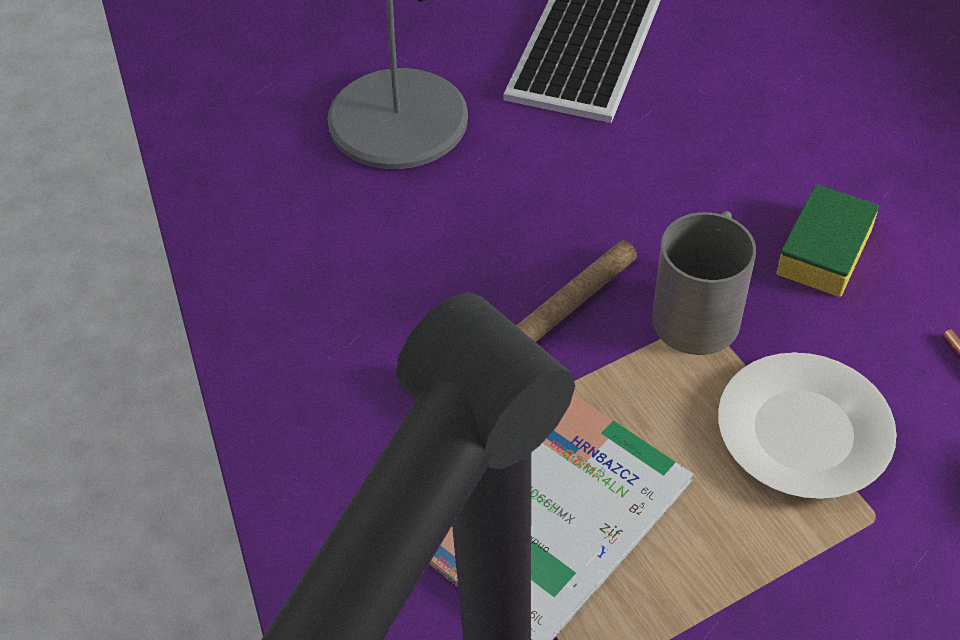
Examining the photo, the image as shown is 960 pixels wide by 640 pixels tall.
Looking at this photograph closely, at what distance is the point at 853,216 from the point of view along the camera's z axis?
1329 millimetres

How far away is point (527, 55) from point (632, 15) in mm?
146

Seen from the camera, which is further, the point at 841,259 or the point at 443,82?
the point at 443,82

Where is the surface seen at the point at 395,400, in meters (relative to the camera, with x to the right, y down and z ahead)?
(-0.082, 0.078, 1.244)

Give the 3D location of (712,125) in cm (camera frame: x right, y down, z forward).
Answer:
(26.6, -22.2, 147.4)

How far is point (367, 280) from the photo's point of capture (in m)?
1.340

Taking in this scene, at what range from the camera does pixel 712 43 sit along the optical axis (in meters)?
1.564

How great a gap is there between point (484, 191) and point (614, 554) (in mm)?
468

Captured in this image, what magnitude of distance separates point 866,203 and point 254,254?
64.3cm

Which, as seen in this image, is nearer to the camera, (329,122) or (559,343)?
(559,343)

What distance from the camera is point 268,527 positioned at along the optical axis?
116.0cm

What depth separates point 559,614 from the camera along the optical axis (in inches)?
42.81

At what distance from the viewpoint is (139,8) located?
5.352 feet

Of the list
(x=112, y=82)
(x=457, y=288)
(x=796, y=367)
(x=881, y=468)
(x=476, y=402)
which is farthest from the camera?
(x=112, y=82)

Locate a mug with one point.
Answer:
(698, 302)

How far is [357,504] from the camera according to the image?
0.512 metres

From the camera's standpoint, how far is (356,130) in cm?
145.6

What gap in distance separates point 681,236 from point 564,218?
0.174 m
